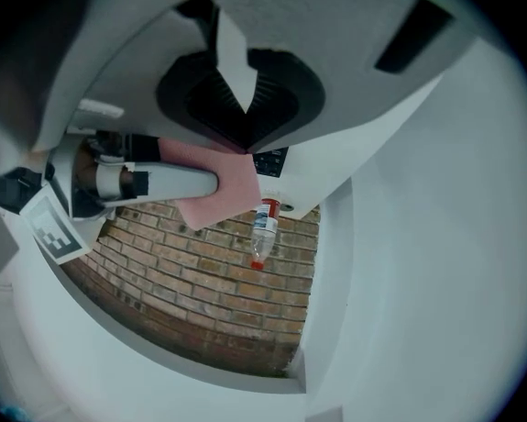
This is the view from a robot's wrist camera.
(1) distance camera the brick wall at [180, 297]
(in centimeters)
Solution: 44.8 cm or so.
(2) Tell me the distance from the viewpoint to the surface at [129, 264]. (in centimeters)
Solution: That's 45.5 cm.
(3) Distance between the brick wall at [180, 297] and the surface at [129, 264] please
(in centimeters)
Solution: Roughly 30.9 cm.
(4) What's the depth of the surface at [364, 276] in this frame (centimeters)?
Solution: Looks like 32.1 cm.
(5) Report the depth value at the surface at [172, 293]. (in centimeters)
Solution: Roughly 44.8 cm.
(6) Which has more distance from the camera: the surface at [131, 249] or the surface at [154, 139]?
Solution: The surface at [131, 249] sits farther back.
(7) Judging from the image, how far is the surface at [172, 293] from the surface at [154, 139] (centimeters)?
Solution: approx 60.0 cm
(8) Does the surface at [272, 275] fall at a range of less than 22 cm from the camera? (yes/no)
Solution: No.
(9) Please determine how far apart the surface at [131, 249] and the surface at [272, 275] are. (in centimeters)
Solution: Around 67.3 cm, point to point.
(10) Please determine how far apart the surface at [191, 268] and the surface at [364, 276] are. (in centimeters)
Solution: They're about 60.3 cm apart.
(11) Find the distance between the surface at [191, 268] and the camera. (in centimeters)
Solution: Around 49.2 cm.
